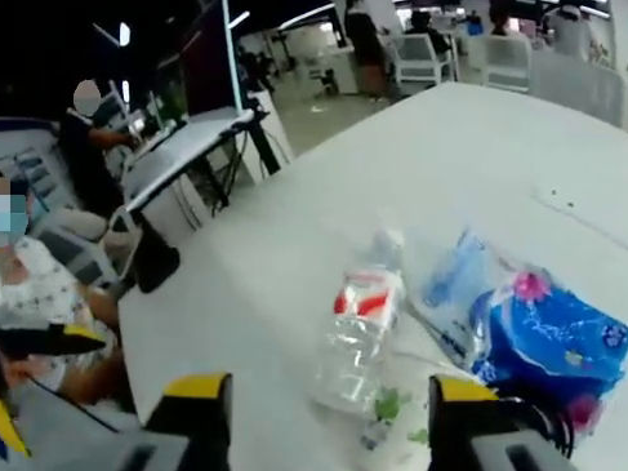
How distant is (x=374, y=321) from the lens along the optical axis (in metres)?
0.189

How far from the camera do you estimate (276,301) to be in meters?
0.303

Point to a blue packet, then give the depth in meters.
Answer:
[552, 333], 0.132 meters

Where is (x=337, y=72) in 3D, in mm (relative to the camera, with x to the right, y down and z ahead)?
(337, -2607, 3744)

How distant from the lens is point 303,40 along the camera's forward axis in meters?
4.456

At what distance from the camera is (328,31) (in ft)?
14.174

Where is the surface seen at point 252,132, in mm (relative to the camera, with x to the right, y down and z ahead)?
(-150, -252, 611)

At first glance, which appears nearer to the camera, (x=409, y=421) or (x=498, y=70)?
(x=409, y=421)

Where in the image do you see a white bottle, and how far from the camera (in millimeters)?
(397, 436), 118 millimeters

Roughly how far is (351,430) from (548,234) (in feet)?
1.024

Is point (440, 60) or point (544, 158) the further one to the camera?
point (440, 60)

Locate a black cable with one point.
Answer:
(546, 418)

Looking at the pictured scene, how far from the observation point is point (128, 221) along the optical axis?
1259 mm

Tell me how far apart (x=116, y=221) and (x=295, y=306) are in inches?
55.25

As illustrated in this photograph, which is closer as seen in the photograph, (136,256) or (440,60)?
(136,256)

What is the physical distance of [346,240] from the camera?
0.341 metres

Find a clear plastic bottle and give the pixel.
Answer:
(357, 320)

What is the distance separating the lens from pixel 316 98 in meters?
4.255

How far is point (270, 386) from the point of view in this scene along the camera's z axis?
8.89 inches

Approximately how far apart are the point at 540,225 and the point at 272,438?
0.384 meters

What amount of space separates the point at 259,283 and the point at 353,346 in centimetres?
18.2
